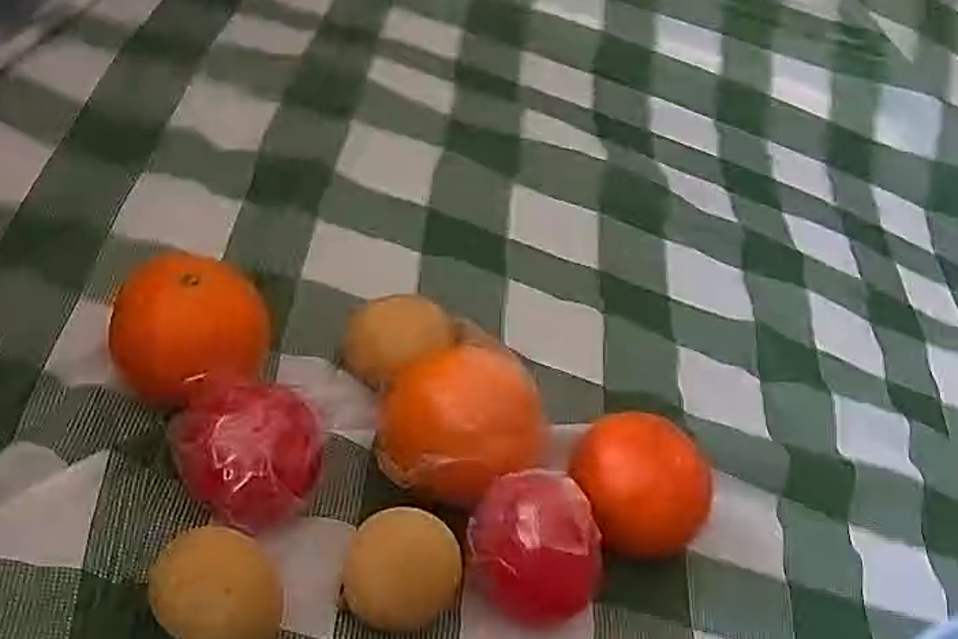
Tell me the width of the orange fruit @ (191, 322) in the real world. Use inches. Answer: Approx. 1.5 in
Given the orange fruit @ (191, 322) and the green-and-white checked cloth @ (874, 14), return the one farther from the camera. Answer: The green-and-white checked cloth
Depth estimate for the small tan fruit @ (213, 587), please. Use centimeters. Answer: Approx. 18.8 cm
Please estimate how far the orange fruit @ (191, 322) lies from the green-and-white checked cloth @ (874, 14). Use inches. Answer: Approx. 16.7 in
